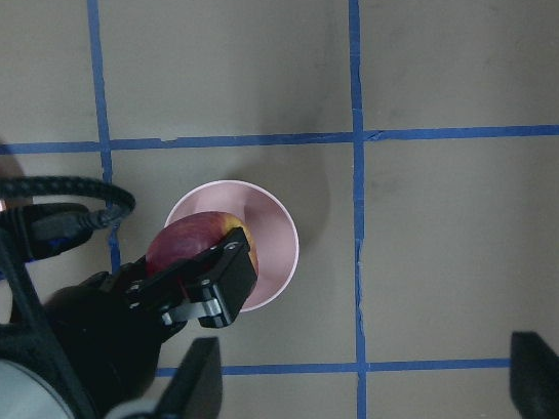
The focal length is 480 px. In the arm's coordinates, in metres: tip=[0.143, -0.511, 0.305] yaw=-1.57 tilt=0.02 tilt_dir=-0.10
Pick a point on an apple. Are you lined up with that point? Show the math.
Apple: pixel (185, 239)
Going straight down, the gripper lands at: (341, 208)
Error right in the picture ~ -0.109 m
Error up in the picture ~ 0.003 m
Picture right, in the arm's axes = (cos(yaw), sin(yaw)) = (cos(-1.57), sin(-1.57)) = (0.001, -1.000)
Picture up, in the arm's axes = (-sin(yaw), cos(yaw)) = (1.000, 0.001)
Move = error right * picture right + error up * picture up = -0.109 * (0.001, -1.000) + 0.003 * (1.000, 0.001) = (0.003, 0.109) m
Goal = tip + move = (0.143, -0.511) + (0.003, 0.109) = (0.146, -0.402) m
Distance to move = sqrt(0.003**2 + 0.109**2) = 0.109 m
Lined up (within 0.02 m)? 0.109 >= 0.02, so no
